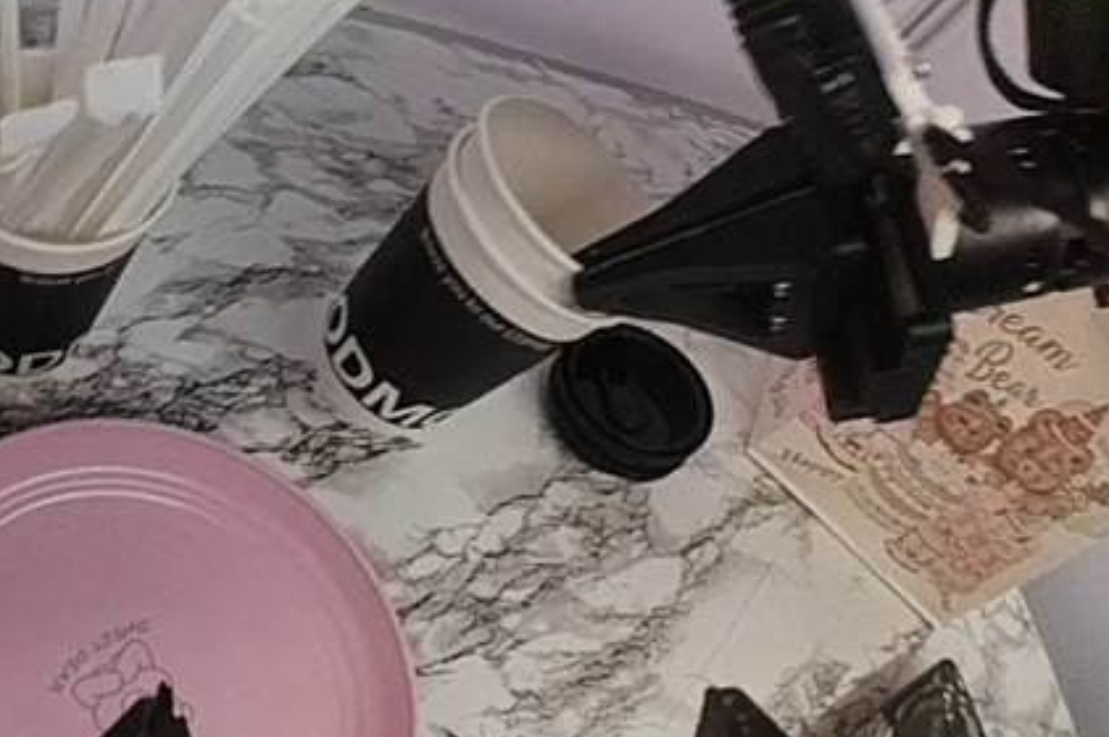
grip width for the cup at (x=459, y=301) (centimeters): 7
the cup at (x=459, y=301) length estimate (centimeters): 14
depth at the pink plate (centimeters): 29
camera range to the black lid (centimeters): 47
